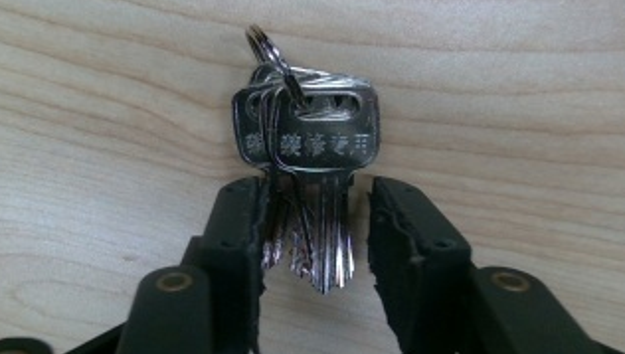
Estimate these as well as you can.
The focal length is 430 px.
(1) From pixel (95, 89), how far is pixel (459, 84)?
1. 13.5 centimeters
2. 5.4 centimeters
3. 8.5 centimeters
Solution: 3. 8.5 centimeters
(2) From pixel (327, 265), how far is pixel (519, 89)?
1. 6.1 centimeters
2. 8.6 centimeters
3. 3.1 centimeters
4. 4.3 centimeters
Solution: 1. 6.1 centimeters
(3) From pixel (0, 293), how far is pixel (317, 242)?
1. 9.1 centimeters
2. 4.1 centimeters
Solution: 1. 9.1 centimeters
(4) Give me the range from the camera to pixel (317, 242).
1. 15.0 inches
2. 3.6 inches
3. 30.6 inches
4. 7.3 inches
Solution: 2. 3.6 inches
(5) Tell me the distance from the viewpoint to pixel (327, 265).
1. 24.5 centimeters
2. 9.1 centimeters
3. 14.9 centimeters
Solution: 2. 9.1 centimeters
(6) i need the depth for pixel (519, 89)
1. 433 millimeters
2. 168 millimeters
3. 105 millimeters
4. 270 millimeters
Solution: 3. 105 millimeters
